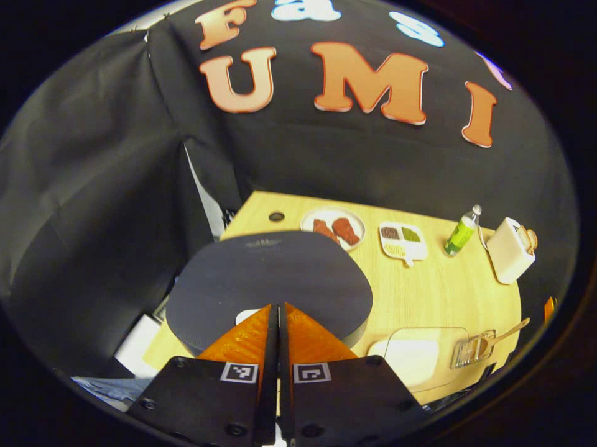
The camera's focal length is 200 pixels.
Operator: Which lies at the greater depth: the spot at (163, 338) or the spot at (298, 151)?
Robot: the spot at (298, 151)
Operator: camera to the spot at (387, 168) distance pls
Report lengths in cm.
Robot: 61.2 cm
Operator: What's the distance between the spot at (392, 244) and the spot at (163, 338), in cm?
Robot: 65.5 cm
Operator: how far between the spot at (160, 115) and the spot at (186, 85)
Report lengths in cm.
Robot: 19.2 cm
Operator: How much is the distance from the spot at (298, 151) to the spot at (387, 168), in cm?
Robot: 31.0 cm
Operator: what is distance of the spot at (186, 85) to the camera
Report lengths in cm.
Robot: 54.5 cm
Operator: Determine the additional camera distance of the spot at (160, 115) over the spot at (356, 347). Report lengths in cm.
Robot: 30.2 cm
